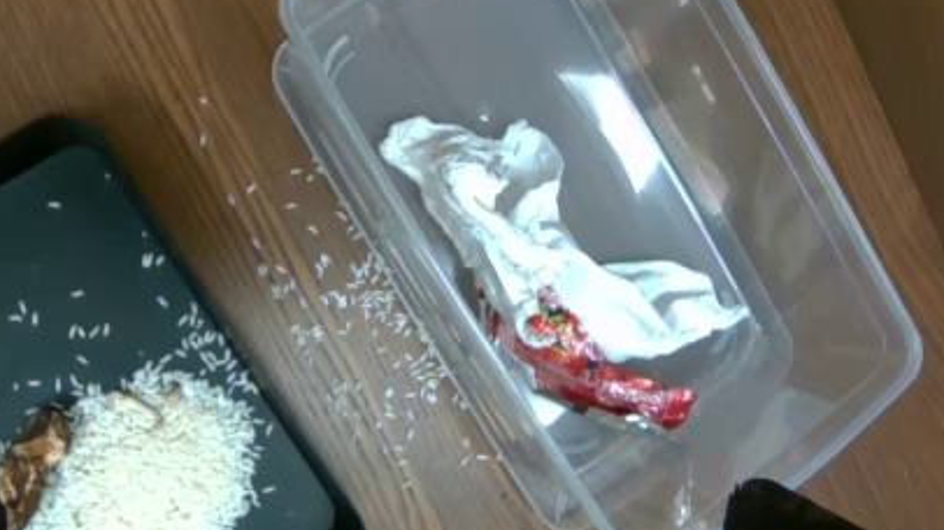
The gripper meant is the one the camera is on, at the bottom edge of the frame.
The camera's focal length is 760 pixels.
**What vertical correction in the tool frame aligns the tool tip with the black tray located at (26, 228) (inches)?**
3.6 down

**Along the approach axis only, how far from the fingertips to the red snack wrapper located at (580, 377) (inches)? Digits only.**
10.2

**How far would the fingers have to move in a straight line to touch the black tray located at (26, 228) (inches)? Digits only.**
13.3

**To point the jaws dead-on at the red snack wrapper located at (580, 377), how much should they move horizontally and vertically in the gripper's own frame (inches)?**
4.4 right and 6.6 down

